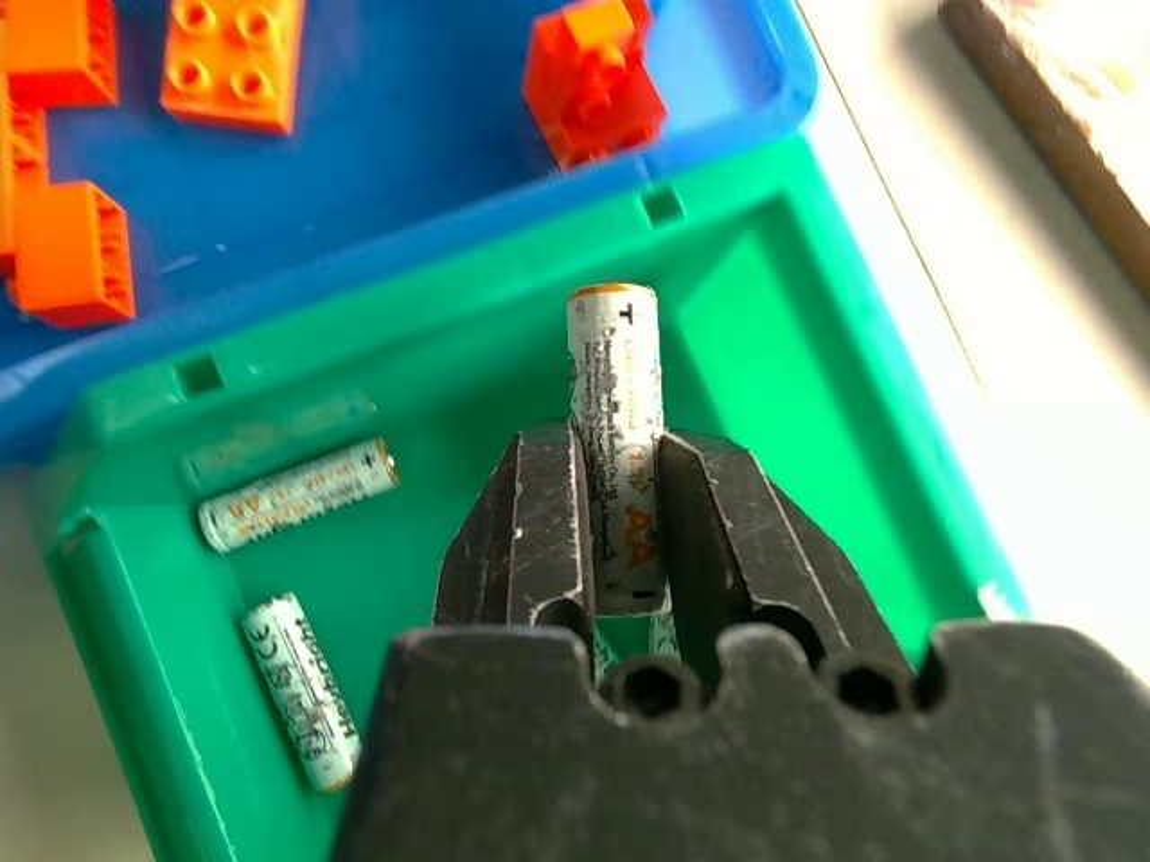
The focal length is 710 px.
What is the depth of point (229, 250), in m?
0.188
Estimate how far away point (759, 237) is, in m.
0.143
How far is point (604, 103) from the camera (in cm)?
18.2
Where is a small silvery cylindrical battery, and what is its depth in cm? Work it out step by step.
Position in the image: (277, 629)
Edge pixels: (278, 706), (335, 681)
Apparent size = √((335 - 278)² + (706 - 681)²) = 62 px
Actual size ≈ 1.5 cm
Depth = focal length · actual size / apparent size = 710 · 1.5 / 62 = 17.2 cm
